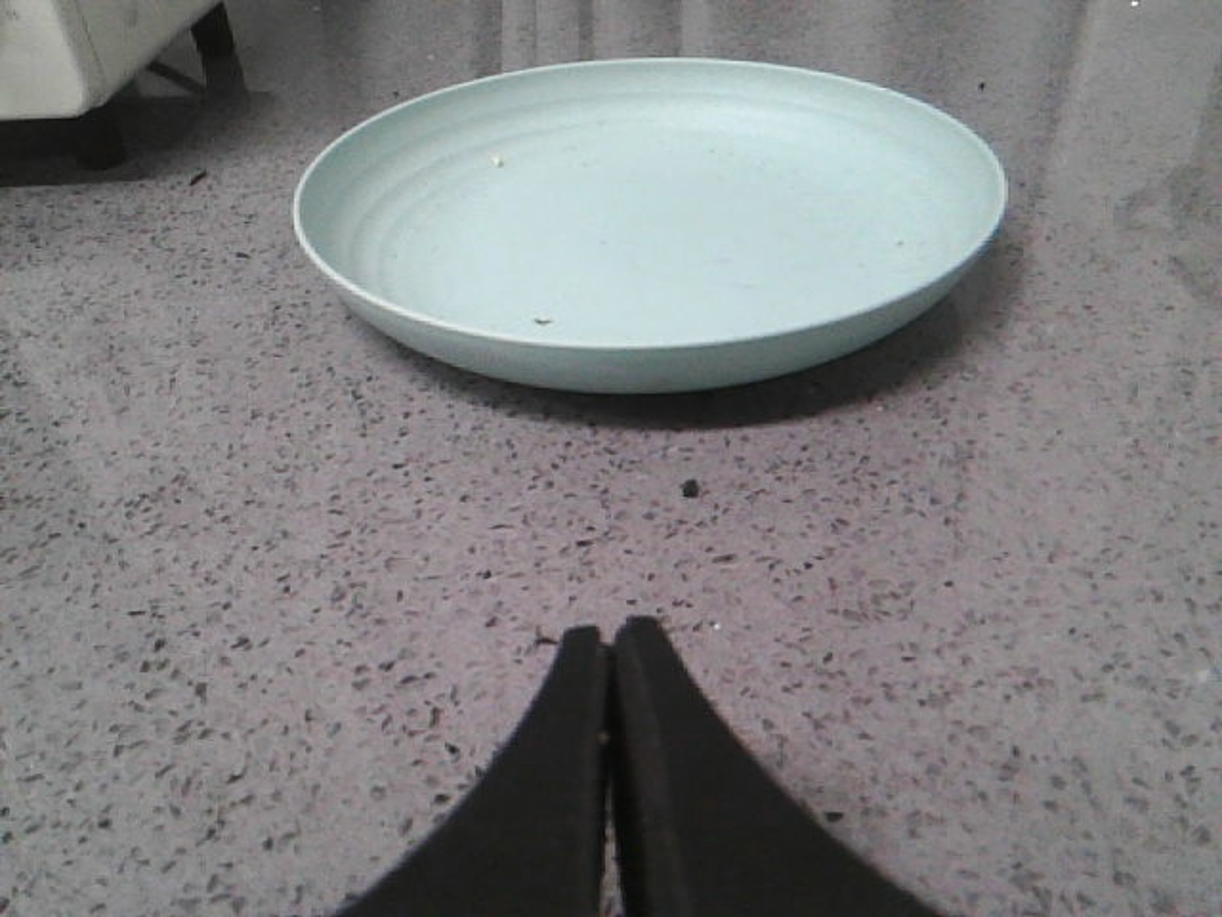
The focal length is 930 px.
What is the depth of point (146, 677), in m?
0.168
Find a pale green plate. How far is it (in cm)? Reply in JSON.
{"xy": [650, 213], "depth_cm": 30.3}
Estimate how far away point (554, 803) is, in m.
0.075
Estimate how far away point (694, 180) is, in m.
0.322
